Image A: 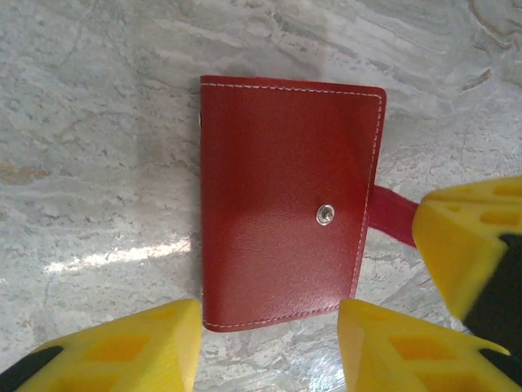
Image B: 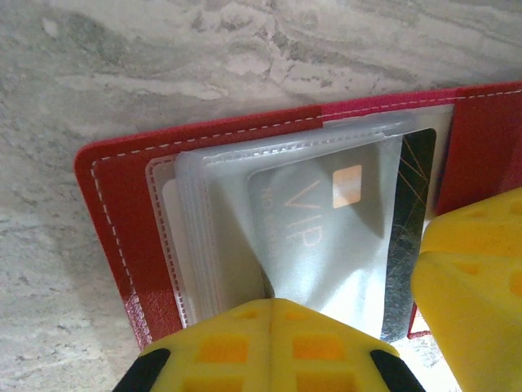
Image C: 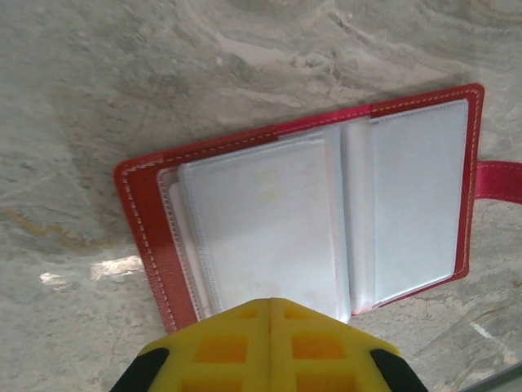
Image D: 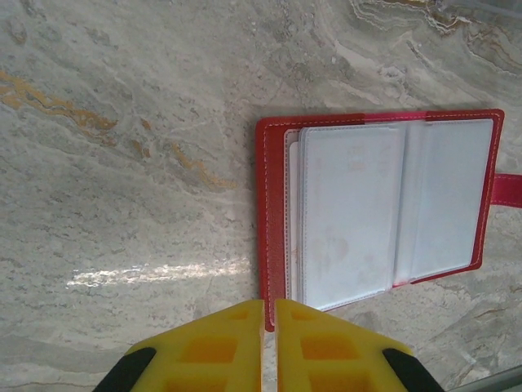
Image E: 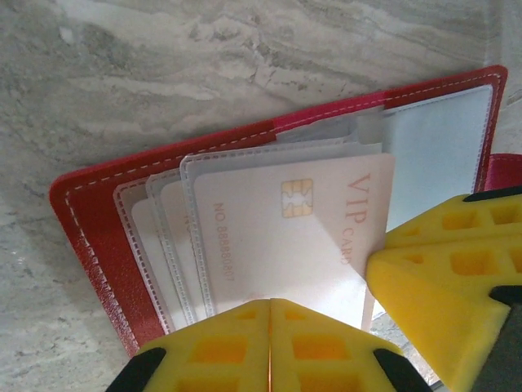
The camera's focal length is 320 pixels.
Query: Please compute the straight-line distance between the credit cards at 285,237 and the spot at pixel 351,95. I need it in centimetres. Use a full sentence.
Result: Between the credit cards at 285,237 and the spot at pixel 351,95, the distance is 5.2 centimeters.
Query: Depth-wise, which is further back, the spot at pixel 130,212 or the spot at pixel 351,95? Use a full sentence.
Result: From the camera's viewpoint, the farther of the spot at pixel 130,212 and the spot at pixel 351,95 is the spot at pixel 351,95.
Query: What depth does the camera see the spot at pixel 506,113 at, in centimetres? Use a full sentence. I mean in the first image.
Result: The camera is separated from the spot at pixel 506,113 by 20.4 centimeters.
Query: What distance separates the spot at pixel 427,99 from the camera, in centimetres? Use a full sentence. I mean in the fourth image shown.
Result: The spot at pixel 427,99 appears at a camera distance of 17.5 centimeters.
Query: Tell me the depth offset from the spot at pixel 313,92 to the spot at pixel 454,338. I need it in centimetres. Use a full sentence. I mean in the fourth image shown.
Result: Measured from the camera, the spot at pixel 454,338 sits behind the spot at pixel 313,92 by 9.1 centimeters.
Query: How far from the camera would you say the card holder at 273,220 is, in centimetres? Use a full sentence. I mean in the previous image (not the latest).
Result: From where the picture was taken, the card holder at 273,220 is about 14.7 centimeters away.
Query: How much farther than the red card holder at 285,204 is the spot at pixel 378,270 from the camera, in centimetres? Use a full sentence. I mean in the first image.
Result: Measured from the camera, the spot at pixel 378,270 sits behind the red card holder at 285,204 by 6.9 centimeters.
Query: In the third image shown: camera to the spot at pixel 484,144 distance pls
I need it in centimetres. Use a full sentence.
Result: The range from the camera to the spot at pixel 484,144 is 16.5 centimeters.
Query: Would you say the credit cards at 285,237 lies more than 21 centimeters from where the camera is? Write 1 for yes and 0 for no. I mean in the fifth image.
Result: 0
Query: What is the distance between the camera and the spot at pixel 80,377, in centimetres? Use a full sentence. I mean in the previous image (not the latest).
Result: The range from the camera to the spot at pixel 80,377 is 13.7 centimeters.
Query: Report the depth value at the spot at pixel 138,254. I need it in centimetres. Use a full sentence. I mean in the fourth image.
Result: The range from the camera to the spot at pixel 138,254 is 13.4 centimeters.
